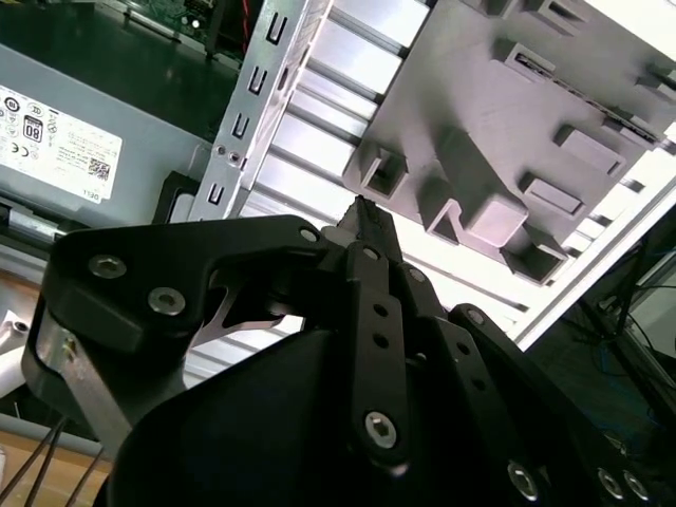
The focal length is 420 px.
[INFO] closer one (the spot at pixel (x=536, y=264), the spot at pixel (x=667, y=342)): The spot at pixel (x=536, y=264)
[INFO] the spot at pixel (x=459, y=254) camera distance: 0.418 m
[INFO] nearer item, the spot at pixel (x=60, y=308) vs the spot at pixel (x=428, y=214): The spot at pixel (x=60, y=308)
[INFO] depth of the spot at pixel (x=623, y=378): 1.627 m
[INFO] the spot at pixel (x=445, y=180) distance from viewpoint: 0.367 m
